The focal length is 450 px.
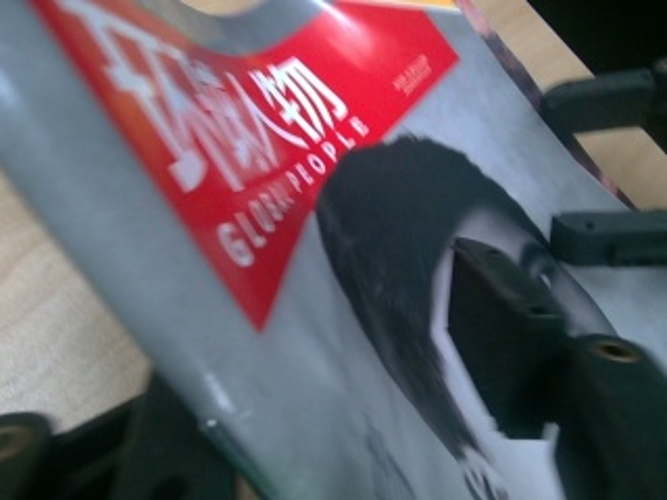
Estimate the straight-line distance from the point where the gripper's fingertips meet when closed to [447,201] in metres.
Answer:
0.065

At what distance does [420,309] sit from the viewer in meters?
0.135

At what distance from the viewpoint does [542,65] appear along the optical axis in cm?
29.0

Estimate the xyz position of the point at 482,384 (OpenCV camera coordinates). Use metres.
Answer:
(0.029, 0.026, 0.087)

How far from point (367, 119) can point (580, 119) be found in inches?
3.87

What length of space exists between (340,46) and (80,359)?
0.136 metres

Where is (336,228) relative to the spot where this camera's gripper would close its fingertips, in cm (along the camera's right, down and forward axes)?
(-0.7, -1.3, 1.1)

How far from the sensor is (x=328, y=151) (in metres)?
0.141

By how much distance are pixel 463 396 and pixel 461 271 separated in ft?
0.173

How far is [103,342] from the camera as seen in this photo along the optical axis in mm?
136

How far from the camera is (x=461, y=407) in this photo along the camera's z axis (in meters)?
0.129

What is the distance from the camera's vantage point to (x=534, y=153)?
0.627 ft

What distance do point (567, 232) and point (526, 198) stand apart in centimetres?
3.1

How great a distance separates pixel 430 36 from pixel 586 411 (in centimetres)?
15.8

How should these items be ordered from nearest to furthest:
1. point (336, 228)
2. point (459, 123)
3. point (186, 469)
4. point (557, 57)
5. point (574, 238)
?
1. point (186, 469)
2. point (336, 228)
3. point (574, 238)
4. point (459, 123)
5. point (557, 57)

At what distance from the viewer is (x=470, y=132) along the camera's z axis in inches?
7.06

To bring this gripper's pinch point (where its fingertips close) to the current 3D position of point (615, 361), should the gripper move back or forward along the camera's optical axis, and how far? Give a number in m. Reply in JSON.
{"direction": "back", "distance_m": 0.047}

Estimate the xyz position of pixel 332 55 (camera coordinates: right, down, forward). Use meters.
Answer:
(0.000, -0.070, 0.163)

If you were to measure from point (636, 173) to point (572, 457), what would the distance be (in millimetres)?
273

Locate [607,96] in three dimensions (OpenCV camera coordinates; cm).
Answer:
(11.0, -6.2, 18.2)

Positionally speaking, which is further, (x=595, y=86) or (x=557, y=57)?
(x=557, y=57)

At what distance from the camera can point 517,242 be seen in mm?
173

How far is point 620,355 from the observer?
2.73 inches

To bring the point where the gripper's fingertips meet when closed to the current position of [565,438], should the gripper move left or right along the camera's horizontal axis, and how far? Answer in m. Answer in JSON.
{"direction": "right", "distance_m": 0.027}

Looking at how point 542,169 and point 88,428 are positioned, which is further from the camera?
point 542,169

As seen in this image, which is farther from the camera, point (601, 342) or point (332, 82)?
point (332, 82)

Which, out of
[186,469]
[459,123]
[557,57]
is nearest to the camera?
[186,469]
